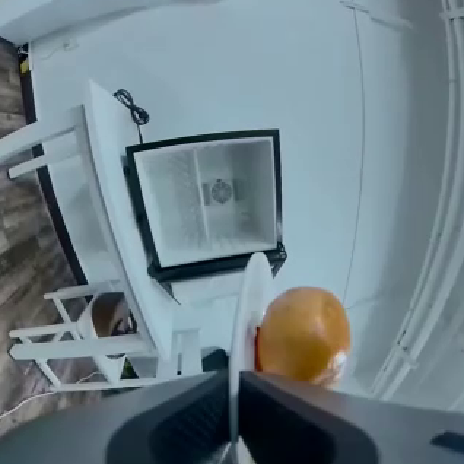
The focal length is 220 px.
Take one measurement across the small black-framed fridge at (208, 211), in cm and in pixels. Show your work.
Real size ≈ 44.4 cm
Opposite edges: (201, 134), (214, 272)
Apparent size = sqrt((214 - 201)^2 + (272 - 134)^2) = 139 px
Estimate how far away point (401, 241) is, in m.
1.784
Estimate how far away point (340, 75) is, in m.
1.093
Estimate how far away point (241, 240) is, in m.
0.867
